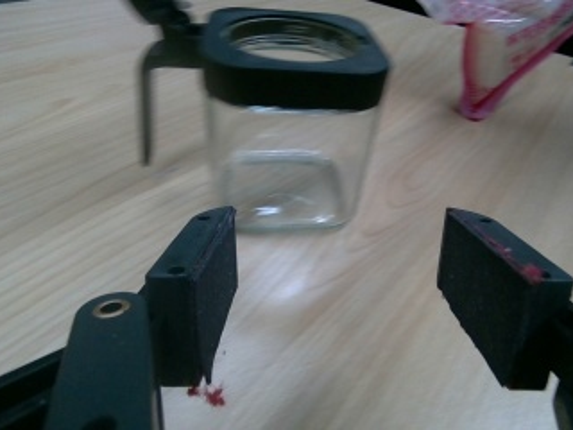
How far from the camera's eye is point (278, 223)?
187 millimetres

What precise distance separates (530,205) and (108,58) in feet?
1.11

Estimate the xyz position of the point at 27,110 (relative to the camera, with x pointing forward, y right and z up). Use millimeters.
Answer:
(259, -169, 68)

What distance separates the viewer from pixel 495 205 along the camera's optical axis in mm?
219

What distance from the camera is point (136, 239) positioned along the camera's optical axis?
181mm

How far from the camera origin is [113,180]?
0.694ft

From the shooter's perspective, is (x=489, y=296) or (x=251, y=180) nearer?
(x=489, y=296)

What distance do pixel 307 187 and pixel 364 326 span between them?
6.4cm

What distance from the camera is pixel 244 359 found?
0.14m

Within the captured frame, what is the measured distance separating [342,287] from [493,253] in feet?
0.32

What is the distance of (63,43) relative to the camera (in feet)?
1.14

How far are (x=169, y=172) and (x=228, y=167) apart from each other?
67mm

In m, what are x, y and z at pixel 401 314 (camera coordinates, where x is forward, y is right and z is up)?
(0.160, 0.048, -0.041)

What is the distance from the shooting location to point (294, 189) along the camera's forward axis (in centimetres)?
17.2

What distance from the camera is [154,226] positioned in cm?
18.7

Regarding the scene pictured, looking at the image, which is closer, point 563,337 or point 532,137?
point 563,337

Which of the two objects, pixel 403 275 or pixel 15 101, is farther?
pixel 15 101

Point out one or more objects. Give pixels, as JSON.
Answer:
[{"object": "black collar", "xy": [298, 60]}]
